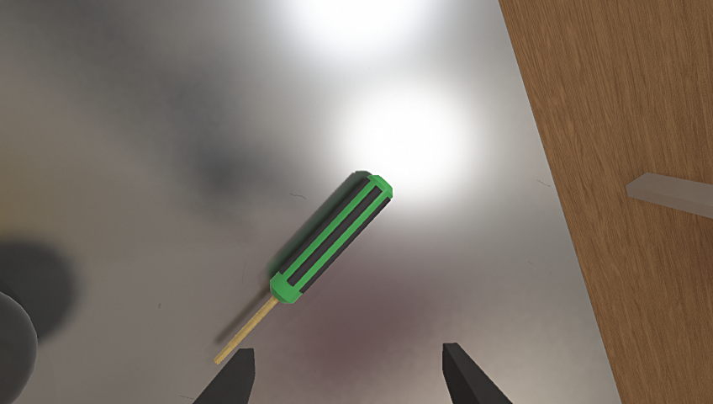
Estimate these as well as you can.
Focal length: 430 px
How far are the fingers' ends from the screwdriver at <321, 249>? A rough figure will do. 8 centimeters.
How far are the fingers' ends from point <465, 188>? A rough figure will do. 13 centimeters.
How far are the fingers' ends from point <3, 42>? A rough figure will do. 17 centimeters.
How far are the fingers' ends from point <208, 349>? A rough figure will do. 12 centimeters.
